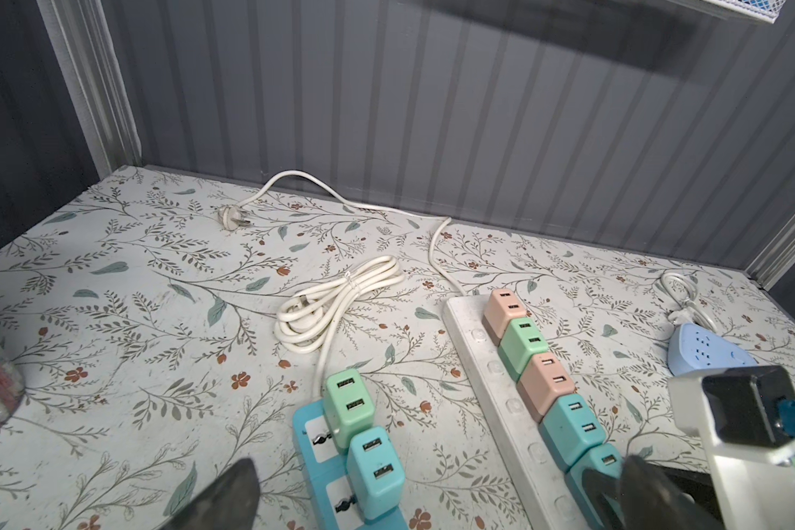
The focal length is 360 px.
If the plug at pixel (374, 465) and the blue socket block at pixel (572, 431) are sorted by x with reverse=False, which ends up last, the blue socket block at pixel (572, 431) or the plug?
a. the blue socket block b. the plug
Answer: a
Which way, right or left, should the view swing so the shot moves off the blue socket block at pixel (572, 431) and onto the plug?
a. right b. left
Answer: b
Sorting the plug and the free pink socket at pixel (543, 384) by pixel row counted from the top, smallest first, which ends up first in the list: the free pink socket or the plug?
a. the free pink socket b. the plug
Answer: a
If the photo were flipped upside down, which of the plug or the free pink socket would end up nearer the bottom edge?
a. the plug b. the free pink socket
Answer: b
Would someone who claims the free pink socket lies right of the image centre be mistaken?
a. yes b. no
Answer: b
